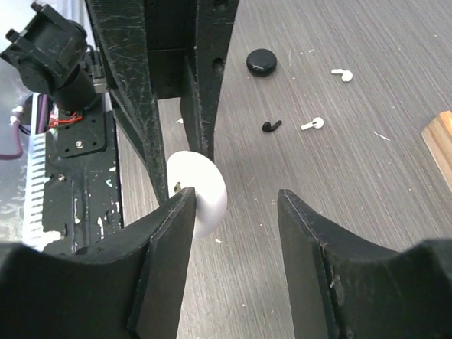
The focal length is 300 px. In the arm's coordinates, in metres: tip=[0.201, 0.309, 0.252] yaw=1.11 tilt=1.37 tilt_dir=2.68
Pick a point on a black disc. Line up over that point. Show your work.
Black disc: at (262, 60)
Spot straight below the gripper: (242, 267)
Error right in the image ≈ 0.033 m
Error up in the image ≈ 0.304 m
Image right, in the arm's axes = (cos(yaw), sin(yaw)) = (cos(1.11), sin(1.11)) = (0.445, 0.896)
Image up, in the arm's axes = (-sin(yaw), cos(yaw)) = (-0.896, 0.445)
Move = error right · image right + error up · image up = 0.033 · (0.445, 0.896) + 0.304 · (-0.896, 0.445) = (-0.258, 0.165) m
Target = tip + move = (0.201, 0.309) + (-0.258, 0.165) = (-0.057, 0.474) m
Length of the move = √((-0.258)² + 0.165²) = 0.306 m
Already lined up (within 0.02 m)? 0.306 ≥ 0.02, so no
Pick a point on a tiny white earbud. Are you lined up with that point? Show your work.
Tiny white earbud: at (317, 122)
Spot straight below the gripper: (242, 267)
Error right in the image ≈ 0.108 m
Error up in the image ≈ 0.194 m
Image right, in the arm's axes = (cos(yaw), sin(yaw)) = (cos(1.11), sin(1.11)) = (0.445, 0.896)
Image up, in the arm's axes = (-sin(yaw), cos(yaw)) = (-0.896, 0.445)
Move = error right · image right + error up · image up = 0.108 · (0.445, 0.896) + 0.194 · (-0.896, 0.445) = (-0.126, 0.183) m
Target = tip + move = (0.201, 0.309) + (-0.126, 0.183) = (0.075, 0.492) m
Length of the move = √((-0.126)² + 0.183²) = 0.222 m
Lined up (within 0.02 m)? 0.222 ≥ 0.02, so no
